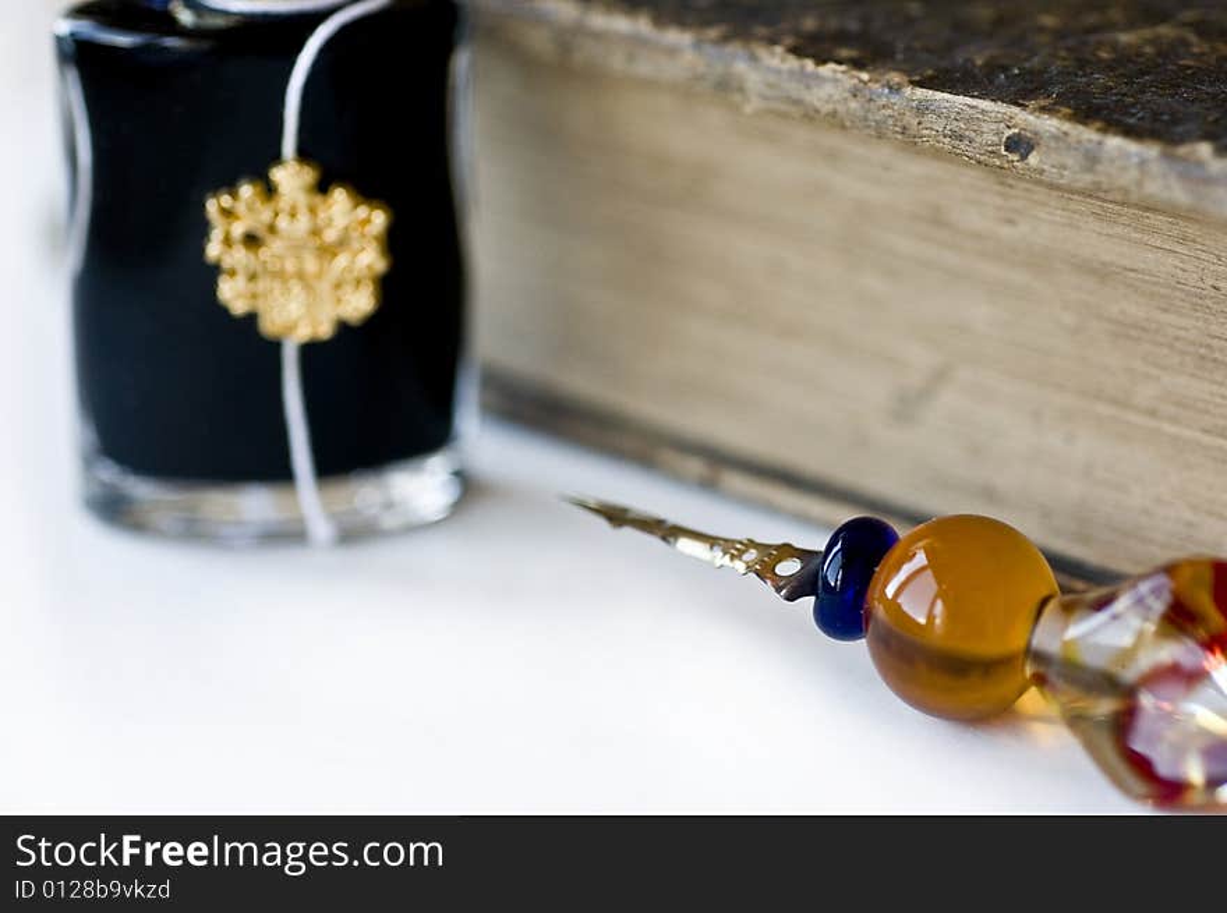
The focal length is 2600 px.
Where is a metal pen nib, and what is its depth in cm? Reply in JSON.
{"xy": [724, 551], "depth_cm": 24.0}
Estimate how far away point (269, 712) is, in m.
0.237
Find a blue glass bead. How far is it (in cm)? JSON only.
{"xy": [849, 574], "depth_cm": 23.2}
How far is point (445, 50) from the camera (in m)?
0.255
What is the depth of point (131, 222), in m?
0.252
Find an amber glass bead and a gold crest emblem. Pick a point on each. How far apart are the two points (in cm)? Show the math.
Amber glass bead: pixel (957, 615), depth ≈ 22.0 cm
Gold crest emblem: pixel (297, 252), depth ≈ 25.0 cm
Difference across the image ≈ 6.8 cm
Depth difference = 25.0 - 22.0 = 3.0 cm
Distance = sqrt(difference across the image^2 + depth difference^2) = sqrt(6.8^2 + 3.0^2) = 7.4 cm
